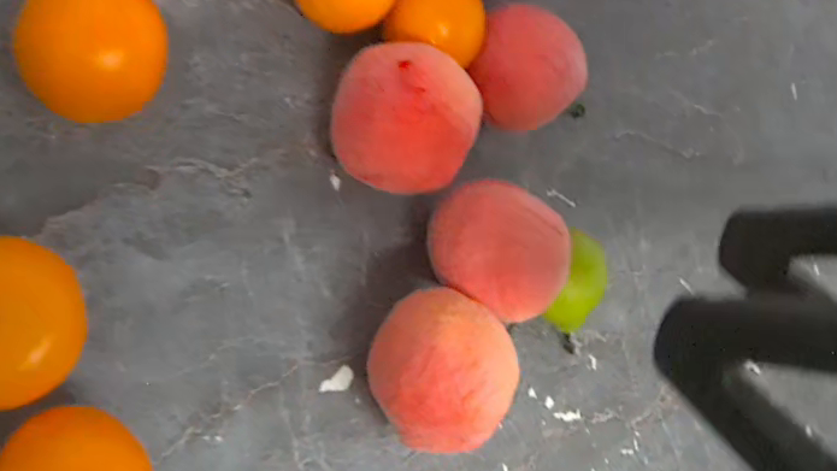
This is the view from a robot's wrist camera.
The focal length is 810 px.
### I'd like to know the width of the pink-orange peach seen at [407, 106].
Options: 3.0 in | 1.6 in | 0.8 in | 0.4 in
1.6 in

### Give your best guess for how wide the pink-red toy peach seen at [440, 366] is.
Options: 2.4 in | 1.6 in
1.6 in

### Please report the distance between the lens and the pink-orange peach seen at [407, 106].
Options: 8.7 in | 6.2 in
8.7 in

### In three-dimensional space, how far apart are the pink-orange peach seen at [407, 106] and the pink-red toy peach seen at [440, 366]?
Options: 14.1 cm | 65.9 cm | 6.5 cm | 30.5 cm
6.5 cm

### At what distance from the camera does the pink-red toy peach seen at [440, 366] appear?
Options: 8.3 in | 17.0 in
8.3 in

